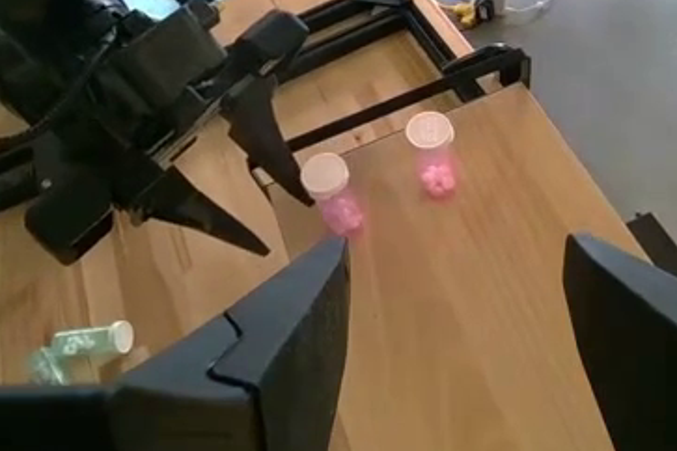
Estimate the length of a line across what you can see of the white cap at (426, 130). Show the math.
Real size ≈ 2.7 cm
Edge pixels: (405, 130), (452, 130)
Size in the image = 452 - 405 = 47 px
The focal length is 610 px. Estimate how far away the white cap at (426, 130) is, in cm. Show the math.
Depth = focal length * real size / size in the image = 610 * 2.7 / 47 = 35.0 cm
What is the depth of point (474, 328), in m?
0.339
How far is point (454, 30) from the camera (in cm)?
67.0
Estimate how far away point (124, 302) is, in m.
0.549
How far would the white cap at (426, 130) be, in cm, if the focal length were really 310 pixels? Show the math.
Depth = focal length * real size / size in the image = 310 * 2.7 / 47 = 17.8 cm
